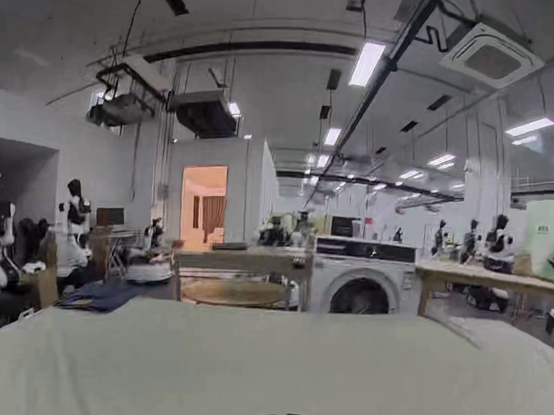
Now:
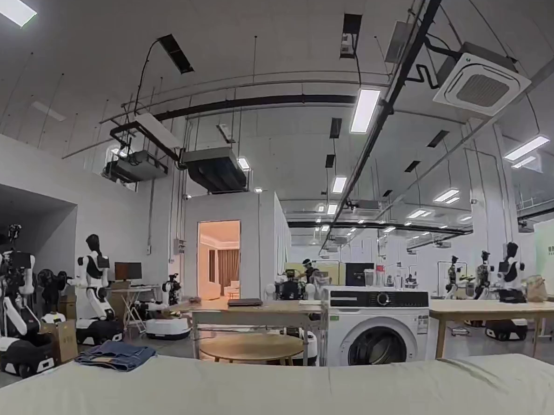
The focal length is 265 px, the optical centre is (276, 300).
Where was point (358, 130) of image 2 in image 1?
[358, 83]
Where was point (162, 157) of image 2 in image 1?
[149, 100]
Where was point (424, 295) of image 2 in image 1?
[411, 251]
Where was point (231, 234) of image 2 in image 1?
[218, 180]
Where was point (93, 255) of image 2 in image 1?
[75, 200]
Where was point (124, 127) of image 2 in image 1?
[111, 69]
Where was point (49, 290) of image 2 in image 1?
[29, 239]
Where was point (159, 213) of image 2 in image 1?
[144, 157]
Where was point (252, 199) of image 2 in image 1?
[241, 145]
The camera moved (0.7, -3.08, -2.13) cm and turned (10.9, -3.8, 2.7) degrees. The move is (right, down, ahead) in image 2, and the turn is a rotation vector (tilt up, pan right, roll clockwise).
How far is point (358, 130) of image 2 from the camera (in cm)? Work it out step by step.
In image 1: (358, 83)
Lens distortion: too large to triangulate
Estimated depth ~ 379.8 cm
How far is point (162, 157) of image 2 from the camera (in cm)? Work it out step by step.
In image 1: (149, 100)
Lens distortion: too large to triangulate
Estimated depth ~ 539.7 cm
